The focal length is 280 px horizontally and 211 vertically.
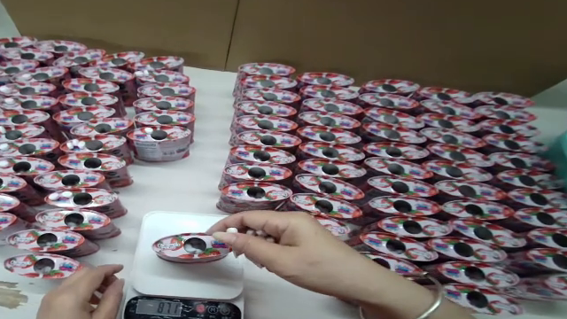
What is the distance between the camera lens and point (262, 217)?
0.717 feet

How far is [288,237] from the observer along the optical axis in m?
0.21

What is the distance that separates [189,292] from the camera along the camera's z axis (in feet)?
0.90

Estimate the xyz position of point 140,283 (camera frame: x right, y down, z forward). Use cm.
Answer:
(-15.9, 18.8, 26.3)

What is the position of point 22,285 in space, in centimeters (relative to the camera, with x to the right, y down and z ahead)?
(-32.4, 20.0, 23.5)

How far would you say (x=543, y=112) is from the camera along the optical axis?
0.62 m

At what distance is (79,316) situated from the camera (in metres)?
0.16

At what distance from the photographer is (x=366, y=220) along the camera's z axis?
0.43 meters

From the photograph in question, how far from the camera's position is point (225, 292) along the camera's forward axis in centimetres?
29.0

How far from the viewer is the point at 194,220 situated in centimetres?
34.8

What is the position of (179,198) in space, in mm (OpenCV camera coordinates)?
(-149, 70, 391)

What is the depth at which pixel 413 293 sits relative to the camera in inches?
7.43

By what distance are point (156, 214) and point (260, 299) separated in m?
0.20
